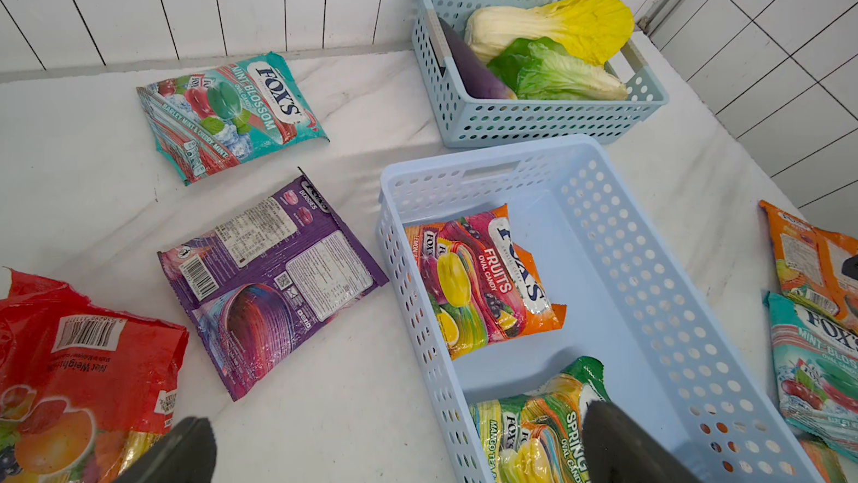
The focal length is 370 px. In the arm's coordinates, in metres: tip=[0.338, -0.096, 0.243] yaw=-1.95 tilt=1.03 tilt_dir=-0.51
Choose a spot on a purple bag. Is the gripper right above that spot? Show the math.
Purple bag: pixel (270, 287)
Spot straight below the gripper: (313, 448)
Error right in the picture ~ -0.047 m
Error up in the picture ~ 0.108 m
Picture right, in the arm's axes = (cos(yaw), sin(yaw)) = (cos(-1.95), sin(-1.95)) = (-0.370, -0.929)
Picture up, in the arm's axes = (-sin(yaw), cos(yaw)) = (0.929, -0.370)
Move = error right * picture right + error up * picture up = -0.047 * (-0.370, -0.929) + 0.108 * (0.929, -0.370) = (0.118, 0.004) m
Goal = tip + move = (0.338, -0.096) + (0.118, 0.004) = (0.456, -0.092) m
Distance to move = sqrt(0.118**2 + 0.004**2) = 0.118 m
Lined up (within 0.02 m)? 0.118 >= 0.02, so no
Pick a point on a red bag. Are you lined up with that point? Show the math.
Red bag: pixel (21, 390)
Spot straight below the gripper: (313, 448)
Error right in the picture ~ -0.188 m
Error up in the picture ~ 0.028 m
Picture right, in the arm's axes = (cos(yaw), sin(yaw)) = (cos(-1.95), sin(-1.95)) = (-0.370, -0.929)
Picture up, in the arm's axes = (-sin(yaw), cos(yaw)) = (0.929, -0.370)
Move = error right * picture right + error up * picture up = -0.188 * (-0.370, -0.929) + 0.028 * (0.929, -0.370) = (0.096, 0.164) m
Goal = tip + move = (0.338, -0.096) + (0.096, 0.164) = (0.434, 0.068) m
Distance to move = sqrt(0.096**2 + 0.164**2) = 0.190 m
Lined up (within 0.02 m)? 0.190 >= 0.02, so no
